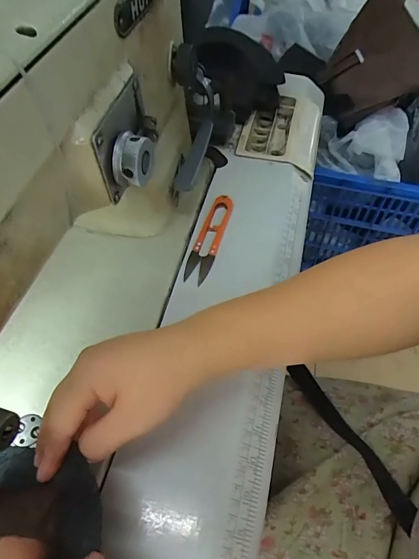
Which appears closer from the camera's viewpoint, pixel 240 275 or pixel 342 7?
pixel 240 275

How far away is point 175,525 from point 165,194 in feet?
1.000

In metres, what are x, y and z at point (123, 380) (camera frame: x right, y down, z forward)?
(-0.054, 0.064, 0.237)

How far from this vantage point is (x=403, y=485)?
0.374 meters

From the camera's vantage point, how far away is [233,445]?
29.8 cm

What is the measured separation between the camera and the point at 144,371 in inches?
9.44

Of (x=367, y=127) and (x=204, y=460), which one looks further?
(x=367, y=127)

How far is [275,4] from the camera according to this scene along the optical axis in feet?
3.946

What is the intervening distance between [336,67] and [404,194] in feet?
0.808

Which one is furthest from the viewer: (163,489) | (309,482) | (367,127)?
(367,127)

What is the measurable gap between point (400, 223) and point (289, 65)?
396mm

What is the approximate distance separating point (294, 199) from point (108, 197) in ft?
0.818

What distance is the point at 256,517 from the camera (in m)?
0.285

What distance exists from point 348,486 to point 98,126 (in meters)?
0.428

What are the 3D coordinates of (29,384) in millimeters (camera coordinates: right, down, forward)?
(-154, 89, 323)

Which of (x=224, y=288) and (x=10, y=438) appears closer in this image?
(x=10, y=438)

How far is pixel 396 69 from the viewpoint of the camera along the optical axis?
0.627 meters

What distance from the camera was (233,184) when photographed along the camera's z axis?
43.8 cm

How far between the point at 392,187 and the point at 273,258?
0.370 metres

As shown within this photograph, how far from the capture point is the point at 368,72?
62.8 centimetres

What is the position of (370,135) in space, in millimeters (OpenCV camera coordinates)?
(263, -235, 610)

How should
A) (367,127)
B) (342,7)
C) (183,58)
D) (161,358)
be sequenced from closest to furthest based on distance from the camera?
(161,358)
(183,58)
(367,127)
(342,7)

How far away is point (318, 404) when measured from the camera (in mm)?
450
